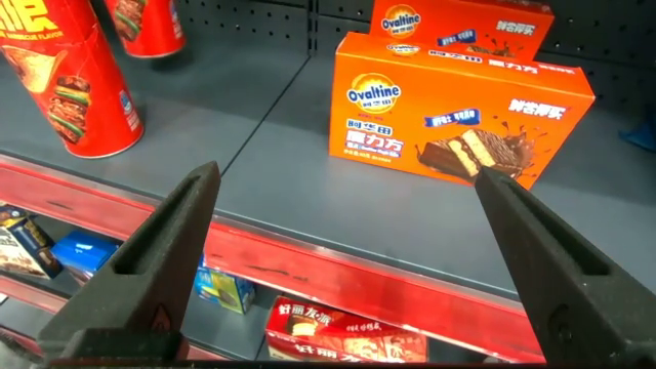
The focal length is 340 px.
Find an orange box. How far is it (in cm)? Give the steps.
Location: (462, 108)
Opposite edges: (333, 96), (568, 133)
Apparent size = √((568 - 333)² + (133 - 96)²) = 238 px
Actual size ≈ 17.2 cm
Distance = focal length × actual size / apparent size = 340 × 17.2 / 238 = 24.6 cm
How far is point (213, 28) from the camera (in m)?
0.46
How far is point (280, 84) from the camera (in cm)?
39.7
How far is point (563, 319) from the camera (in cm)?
7.9
